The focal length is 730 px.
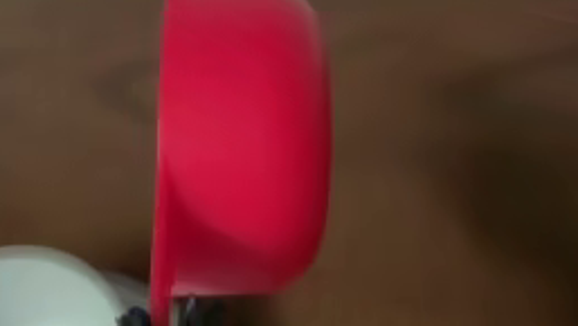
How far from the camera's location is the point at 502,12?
40.5 cm

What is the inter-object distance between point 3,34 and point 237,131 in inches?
17.93

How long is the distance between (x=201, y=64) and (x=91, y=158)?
1.073ft

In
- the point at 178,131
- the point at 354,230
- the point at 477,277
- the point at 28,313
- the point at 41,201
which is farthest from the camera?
the point at 41,201

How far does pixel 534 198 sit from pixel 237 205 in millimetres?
269

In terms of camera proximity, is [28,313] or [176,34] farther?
[28,313]

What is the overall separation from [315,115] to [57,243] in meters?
0.309

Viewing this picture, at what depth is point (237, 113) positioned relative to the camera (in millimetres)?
93

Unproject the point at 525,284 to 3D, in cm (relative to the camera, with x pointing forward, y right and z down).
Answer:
(31.7, 9.2, 4.8)

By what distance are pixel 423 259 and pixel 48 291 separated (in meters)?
0.159

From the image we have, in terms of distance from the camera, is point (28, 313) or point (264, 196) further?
point (28, 313)

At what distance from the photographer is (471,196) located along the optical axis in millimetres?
345

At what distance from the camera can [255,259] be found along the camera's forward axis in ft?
0.314

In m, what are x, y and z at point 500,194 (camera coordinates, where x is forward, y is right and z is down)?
(0.342, 0.090, 0.013)

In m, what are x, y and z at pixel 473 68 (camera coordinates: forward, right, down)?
(0.386, 0.090, -0.048)

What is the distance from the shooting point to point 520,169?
0.348 meters

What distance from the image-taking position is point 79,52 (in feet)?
1.517

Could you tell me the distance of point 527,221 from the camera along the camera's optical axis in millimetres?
332

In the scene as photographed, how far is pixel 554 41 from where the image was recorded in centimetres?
38.5

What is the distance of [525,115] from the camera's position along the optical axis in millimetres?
364

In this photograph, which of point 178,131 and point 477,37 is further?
point 477,37

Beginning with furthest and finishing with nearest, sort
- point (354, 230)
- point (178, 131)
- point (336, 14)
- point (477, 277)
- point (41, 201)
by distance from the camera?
point (336, 14), point (41, 201), point (354, 230), point (477, 277), point (178, 131)

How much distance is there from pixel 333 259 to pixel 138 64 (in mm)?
185
